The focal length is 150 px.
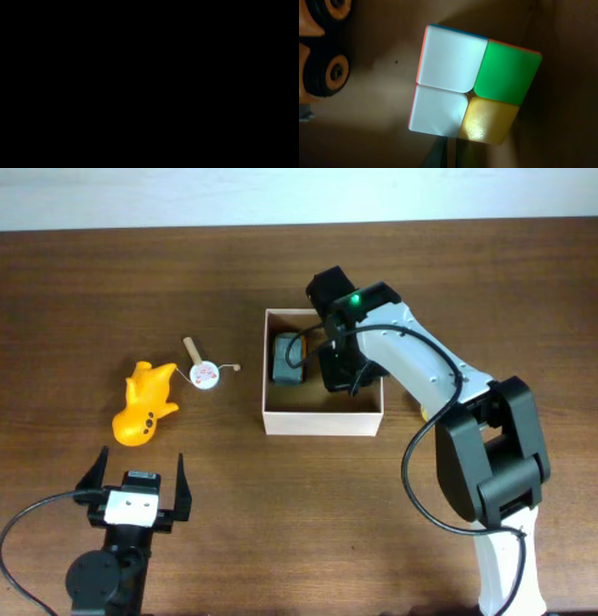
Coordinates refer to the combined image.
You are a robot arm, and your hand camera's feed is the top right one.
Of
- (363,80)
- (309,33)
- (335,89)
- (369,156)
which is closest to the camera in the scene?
(309,33)

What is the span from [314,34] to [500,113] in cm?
10.1

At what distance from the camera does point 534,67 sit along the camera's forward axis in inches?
2.80

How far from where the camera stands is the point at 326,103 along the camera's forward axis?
0.120 meters

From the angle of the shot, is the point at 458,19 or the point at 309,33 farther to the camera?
the point at 458,19

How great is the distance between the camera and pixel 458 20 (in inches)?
4.02

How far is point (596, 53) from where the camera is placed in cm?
6.4

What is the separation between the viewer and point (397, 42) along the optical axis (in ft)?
0.347

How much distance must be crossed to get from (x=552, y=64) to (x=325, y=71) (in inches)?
4.97

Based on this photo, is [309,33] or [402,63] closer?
[309,33]

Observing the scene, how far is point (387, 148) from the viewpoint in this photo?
0.138 metres

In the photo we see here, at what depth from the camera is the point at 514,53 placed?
2.71 inches

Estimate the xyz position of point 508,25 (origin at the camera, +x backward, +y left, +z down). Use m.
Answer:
(-0.104, -0.042, -0.040)

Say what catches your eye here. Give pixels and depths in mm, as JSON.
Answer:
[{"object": "multicoloured two-by-two puzzle cube", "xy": [469, 103], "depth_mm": 77}]

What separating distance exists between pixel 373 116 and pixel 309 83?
0.185 feet

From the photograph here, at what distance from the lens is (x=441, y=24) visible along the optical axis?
103mm

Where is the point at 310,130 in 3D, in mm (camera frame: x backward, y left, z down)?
(-128, 117, 40)
